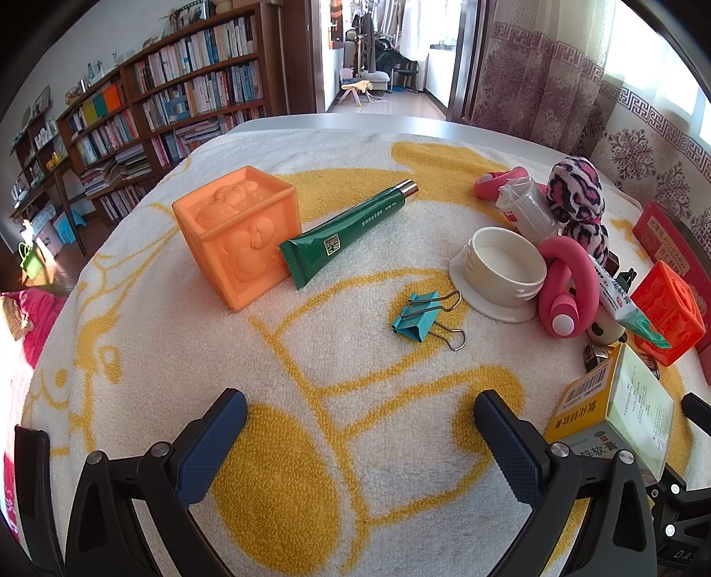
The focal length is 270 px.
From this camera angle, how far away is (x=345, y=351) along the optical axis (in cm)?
12.6

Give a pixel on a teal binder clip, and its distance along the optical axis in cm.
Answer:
[420, 321], 12.5 cm

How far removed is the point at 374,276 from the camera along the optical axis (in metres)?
0.154

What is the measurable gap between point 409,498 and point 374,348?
70 millimetres

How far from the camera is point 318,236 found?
142mm

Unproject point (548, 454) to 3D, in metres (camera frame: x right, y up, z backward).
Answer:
(0.058, -0.044, -0.061)

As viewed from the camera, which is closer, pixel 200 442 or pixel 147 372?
pixel 200 442

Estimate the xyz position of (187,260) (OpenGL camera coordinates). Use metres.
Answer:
(-0.123, 0.037, -0.164)

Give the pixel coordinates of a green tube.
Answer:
(342,238)

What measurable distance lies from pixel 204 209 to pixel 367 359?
0.109 metres

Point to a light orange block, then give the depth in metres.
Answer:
(238, 235), 0.114 metres

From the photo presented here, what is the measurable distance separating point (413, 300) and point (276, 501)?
113mm

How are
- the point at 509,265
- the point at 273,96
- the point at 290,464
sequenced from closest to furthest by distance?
1. the point at 290,464
2. the point at 509,265
3. the point at 273,96

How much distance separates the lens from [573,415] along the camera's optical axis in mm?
83

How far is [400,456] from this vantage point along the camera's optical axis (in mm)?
98

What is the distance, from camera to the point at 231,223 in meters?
0.106

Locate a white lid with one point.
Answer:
(505,271)

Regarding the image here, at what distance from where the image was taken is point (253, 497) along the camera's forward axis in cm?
8.4

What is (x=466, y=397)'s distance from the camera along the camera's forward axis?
0.368 feet

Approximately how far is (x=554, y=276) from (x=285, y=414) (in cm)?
15.9

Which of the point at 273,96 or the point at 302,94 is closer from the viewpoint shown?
the point at 273,96
